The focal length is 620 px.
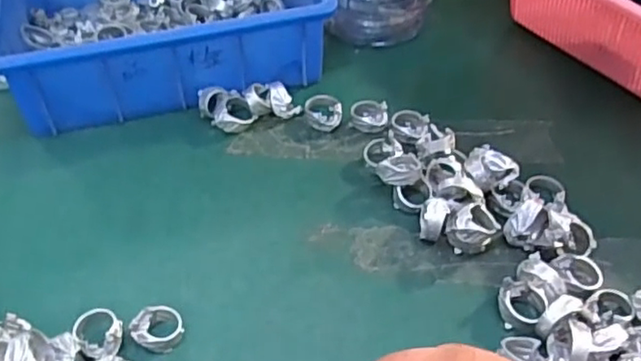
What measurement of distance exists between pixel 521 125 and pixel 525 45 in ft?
0.346

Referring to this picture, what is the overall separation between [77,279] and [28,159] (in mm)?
120

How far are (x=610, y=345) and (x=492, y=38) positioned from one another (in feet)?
1.003

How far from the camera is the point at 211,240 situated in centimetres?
38.3

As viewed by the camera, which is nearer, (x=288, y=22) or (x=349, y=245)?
(x=349, y=245)

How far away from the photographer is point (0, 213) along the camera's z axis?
40.4 centimetres

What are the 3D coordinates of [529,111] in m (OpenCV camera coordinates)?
(0.159, -0.052, 0.467)

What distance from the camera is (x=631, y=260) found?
37.1cm

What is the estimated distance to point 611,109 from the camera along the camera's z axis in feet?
1.511

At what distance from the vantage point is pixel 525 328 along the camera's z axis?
1.101 feet

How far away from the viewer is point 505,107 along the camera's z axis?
47.3 centimetres

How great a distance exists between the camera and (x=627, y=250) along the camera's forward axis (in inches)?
14.81

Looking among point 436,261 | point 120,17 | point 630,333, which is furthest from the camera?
point 120,17

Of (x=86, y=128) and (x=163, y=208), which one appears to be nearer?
(x=163, y=208)

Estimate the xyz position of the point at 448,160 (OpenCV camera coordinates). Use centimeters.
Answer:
(8.3, -1.3, 40.2)

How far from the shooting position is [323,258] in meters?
0.374

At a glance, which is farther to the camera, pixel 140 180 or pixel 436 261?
pixel 140 180

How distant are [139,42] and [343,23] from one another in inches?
7.55

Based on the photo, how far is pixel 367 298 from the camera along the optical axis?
14.00 inches

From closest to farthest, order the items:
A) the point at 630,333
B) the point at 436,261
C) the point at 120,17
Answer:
1. the point at 630,333
2. the point at 436,261
3. the point at 120,17

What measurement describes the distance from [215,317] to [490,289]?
15.8 centimetres

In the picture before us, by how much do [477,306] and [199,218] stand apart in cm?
17.8

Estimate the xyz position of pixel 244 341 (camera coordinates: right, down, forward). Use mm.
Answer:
(-42, 88, 338)
